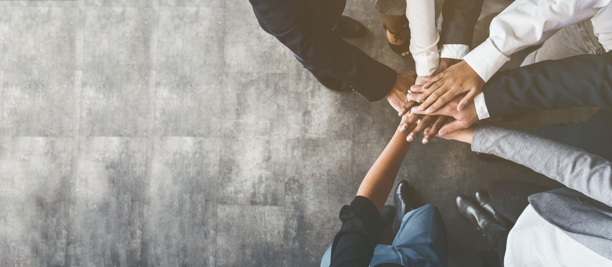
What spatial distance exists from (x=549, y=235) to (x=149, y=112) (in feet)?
8.44

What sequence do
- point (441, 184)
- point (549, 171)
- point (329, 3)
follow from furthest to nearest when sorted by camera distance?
point (441, 184) → point (329, 3) → point (549, 171)

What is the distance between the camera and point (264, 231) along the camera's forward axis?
2.25 metres

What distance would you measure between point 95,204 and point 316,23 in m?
2.27

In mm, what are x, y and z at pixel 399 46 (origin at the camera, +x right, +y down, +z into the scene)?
(703, -651, 2199)

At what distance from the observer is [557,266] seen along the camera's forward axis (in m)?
1.18

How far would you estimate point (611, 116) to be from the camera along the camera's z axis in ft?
4.77

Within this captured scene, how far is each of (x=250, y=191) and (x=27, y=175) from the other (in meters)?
1.82

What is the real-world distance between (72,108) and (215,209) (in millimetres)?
1419

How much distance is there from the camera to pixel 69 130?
235cm

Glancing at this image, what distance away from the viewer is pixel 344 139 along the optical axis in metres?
2.25

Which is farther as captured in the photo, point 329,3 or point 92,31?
point 92,31

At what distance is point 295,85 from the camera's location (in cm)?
229

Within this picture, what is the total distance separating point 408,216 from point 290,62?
1.41 m

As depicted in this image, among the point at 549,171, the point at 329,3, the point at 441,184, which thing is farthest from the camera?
the point at 441,184

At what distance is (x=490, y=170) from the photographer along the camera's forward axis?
2.20 m

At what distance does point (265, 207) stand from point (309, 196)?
0.35 meters

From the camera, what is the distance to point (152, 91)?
232 centimetres

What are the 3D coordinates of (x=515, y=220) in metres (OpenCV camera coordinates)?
(1.32, 0.55, 1.86)

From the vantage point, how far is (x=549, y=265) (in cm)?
121

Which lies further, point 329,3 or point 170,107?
point 170,107

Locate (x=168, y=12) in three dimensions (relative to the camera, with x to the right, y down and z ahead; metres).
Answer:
(-1.10, -0.97, 2.34)

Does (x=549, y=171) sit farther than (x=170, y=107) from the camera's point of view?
No
